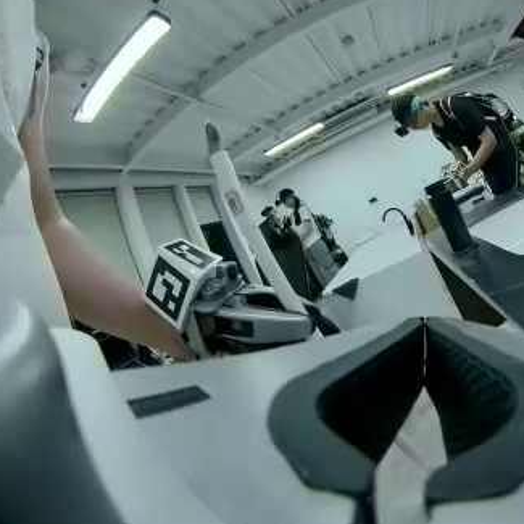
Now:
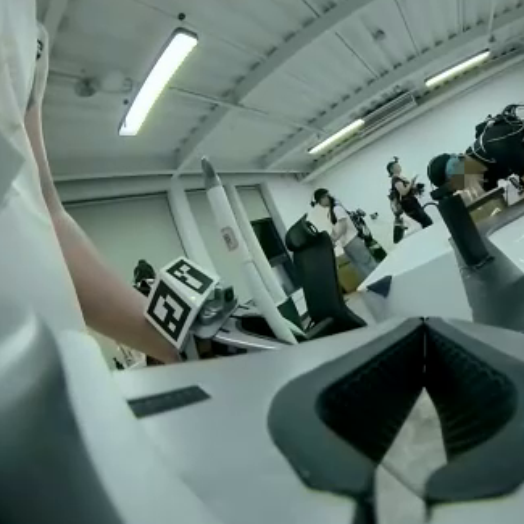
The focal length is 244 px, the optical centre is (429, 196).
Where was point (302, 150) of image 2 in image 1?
[257, 152]
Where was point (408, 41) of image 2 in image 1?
[375, 49]
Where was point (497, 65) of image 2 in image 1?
[457, 79]
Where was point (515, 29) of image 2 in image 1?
[477, 47]
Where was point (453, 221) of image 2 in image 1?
[441, 209]
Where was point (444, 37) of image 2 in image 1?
[410, 49]
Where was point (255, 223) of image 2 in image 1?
[205, 227]
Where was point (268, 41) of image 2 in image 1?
[238, 35]
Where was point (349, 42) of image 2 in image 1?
[317, 45]
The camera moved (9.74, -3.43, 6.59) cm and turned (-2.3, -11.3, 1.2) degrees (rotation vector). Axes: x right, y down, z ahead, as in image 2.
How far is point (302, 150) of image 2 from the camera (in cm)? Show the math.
In image 1: (257, 152)
Lens distortion: too large to triangulate
Estimated depth ~ 413.6 cm
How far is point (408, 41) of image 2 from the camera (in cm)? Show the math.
In image 1: (375, 49)
Lens distortion: too large to triangulate
Estimated depth ~ 291.4 cm
